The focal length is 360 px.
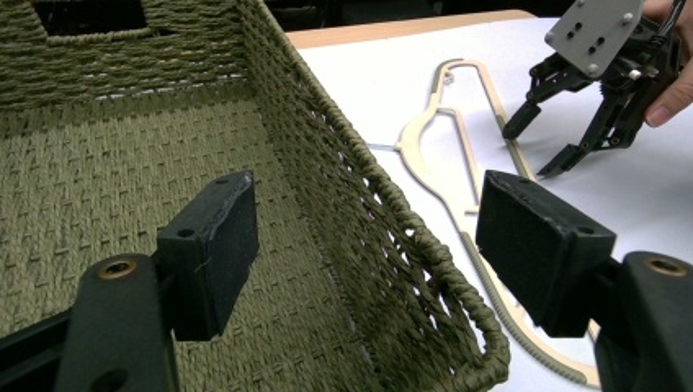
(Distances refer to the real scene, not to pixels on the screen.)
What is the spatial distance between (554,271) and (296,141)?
207mm

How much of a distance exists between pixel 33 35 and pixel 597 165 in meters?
0.547

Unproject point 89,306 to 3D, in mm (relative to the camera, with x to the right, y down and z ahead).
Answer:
(-44, 19, 59)

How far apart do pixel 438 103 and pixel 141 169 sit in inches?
12.52

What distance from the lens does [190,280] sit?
0.236ft

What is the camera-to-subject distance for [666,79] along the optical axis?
27.5cm

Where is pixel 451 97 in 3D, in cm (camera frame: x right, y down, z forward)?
(12.8, -12.1, 43.3)

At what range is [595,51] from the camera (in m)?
0.267

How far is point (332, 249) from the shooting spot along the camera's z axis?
0.238 meters

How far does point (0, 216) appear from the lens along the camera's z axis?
0.257 metres

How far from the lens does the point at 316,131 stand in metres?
0.211

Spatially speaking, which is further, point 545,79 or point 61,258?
point 545,79

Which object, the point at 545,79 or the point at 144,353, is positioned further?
the point at 545,79

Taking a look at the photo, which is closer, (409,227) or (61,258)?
(409,227)

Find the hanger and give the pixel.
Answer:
(425, 123)

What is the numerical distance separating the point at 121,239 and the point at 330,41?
0.401 metres

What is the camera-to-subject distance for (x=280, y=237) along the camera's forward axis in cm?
26.5

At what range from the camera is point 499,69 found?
49.5cm
